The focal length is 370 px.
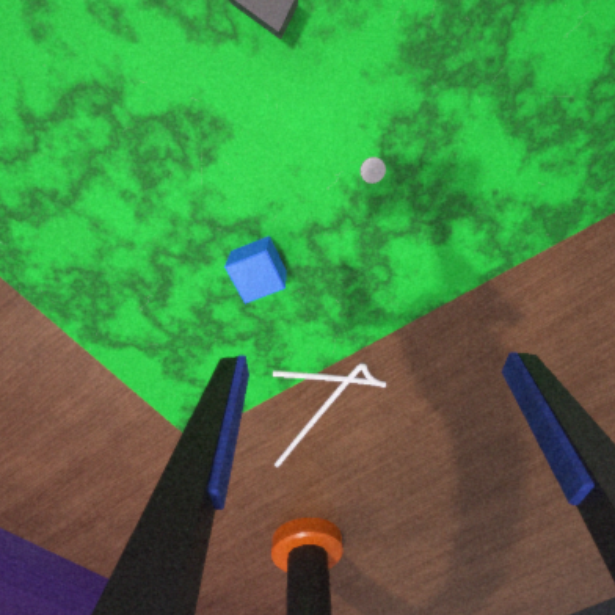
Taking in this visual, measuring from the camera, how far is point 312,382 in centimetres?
37.5

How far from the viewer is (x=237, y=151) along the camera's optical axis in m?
0.263

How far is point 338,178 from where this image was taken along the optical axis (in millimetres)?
274

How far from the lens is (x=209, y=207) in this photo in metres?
0.283

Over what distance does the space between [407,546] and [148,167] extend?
558 mm

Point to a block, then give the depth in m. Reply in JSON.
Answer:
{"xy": [256, 270], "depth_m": 0.274}

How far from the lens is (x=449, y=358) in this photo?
0.365 metres

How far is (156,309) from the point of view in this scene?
328 mm

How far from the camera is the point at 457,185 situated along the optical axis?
0.913 ft

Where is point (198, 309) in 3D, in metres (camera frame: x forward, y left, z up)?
(0.329, 0.094, 0.001)

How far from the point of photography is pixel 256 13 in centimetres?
19.6

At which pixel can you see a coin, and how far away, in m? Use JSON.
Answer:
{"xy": [372, 170], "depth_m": 0.269}

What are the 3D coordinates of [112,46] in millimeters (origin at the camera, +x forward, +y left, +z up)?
(229, 124, 169)
